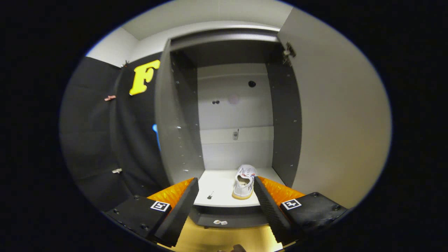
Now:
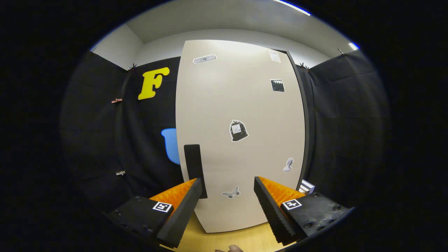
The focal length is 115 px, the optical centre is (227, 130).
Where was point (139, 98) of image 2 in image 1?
[131, 93]
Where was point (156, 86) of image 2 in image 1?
[148, 80]
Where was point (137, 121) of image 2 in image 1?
[130, 118]
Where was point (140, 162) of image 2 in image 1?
[135, 159]
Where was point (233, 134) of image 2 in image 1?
moved
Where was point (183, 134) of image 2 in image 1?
moved
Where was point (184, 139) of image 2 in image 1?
moved
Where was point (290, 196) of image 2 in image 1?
on the gripper
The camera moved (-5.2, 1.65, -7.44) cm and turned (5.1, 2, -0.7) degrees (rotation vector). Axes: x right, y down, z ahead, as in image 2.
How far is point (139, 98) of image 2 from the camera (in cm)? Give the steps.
Same point in image 1: (131, 93)
Lens distortion: too large to triangulate
Depth by eye ≈ 66.5 cm
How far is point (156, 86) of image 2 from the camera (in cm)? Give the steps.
Same point in image 1: (148, 80)
Lens distortion: too large to triangulate
Depth by eye ≈ 68.6 cm
